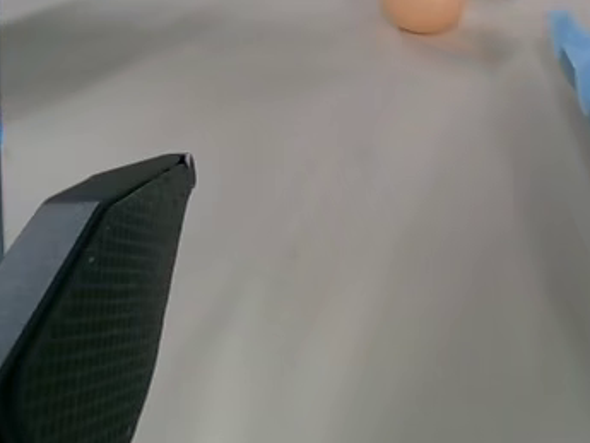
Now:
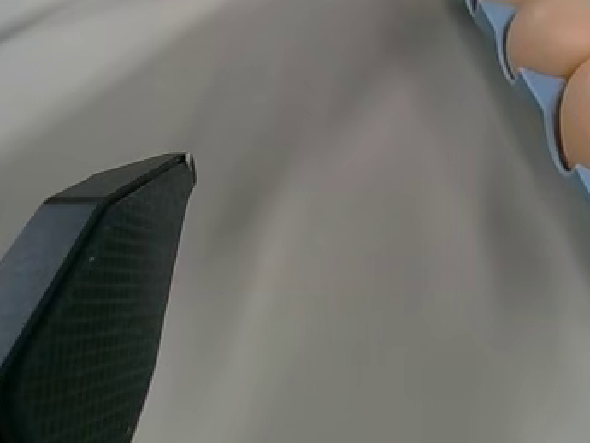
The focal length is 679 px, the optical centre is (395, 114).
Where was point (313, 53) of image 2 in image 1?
[420, 139]
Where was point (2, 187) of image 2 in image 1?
hidden
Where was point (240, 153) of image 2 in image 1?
[341, 237]
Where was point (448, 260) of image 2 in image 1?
[544, 376]
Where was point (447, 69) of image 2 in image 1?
[554, 166]
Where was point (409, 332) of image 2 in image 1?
out of view
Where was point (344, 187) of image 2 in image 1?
[442, 284]
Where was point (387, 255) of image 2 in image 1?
[480, 363]
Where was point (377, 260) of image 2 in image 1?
[469, 367]
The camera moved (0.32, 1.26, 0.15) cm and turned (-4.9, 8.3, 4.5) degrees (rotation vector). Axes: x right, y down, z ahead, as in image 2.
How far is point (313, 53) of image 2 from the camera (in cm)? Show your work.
Match in image 1: (420, 139)
Lens distortion: small
Without the rotation = (420, 139) rotated by (4.9, -8.3, -4.5) degrees = (321, 83)
Disparity in y = 83 - 53 = 30 px
Pixels from centre = 83 - 114 = -31 px
Depth = (focal length * move down - pixels from centre * move ahead) / disparity = (679 * 1.26 - (-31) * 0.15) / 30 = (855.54 - (-4.65)) / 30 = 860.19 / 30 = 28.7 cm
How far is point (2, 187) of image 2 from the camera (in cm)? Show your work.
Match in image 1: hidden, so can't triangulate
Depth ≈ 23.2 cm
